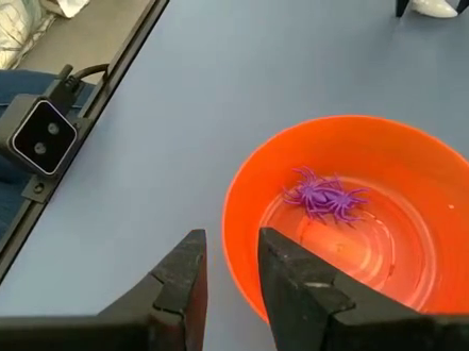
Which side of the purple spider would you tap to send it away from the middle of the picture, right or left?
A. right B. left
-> B
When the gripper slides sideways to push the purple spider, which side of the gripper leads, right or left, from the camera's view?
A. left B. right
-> B
